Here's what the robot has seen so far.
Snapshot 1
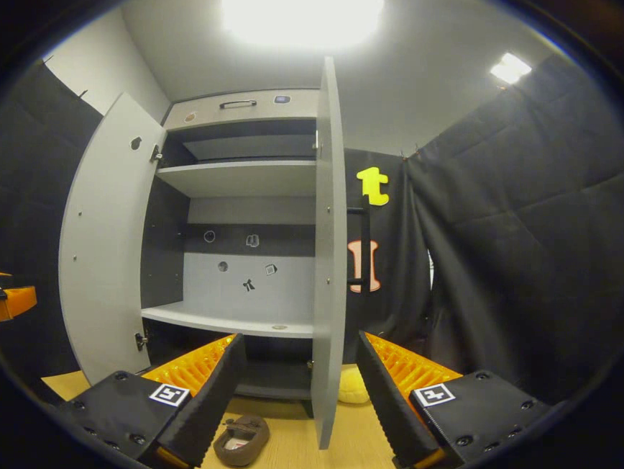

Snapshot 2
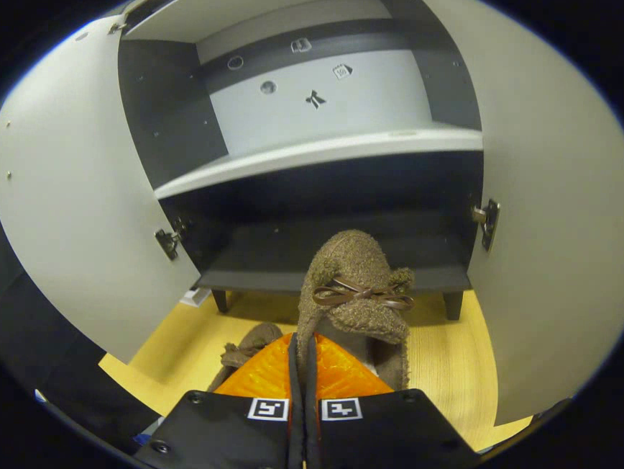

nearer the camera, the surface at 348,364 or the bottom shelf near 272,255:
surface at 348,364
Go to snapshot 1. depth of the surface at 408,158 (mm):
1369
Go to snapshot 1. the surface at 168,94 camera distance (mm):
536
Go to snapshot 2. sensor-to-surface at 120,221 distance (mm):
246
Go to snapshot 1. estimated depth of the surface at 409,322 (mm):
1083
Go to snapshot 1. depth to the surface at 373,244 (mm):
1231
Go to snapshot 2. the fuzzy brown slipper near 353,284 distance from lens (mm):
145
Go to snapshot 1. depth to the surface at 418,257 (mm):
1151
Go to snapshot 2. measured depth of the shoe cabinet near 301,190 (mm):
516
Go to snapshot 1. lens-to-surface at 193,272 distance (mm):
737
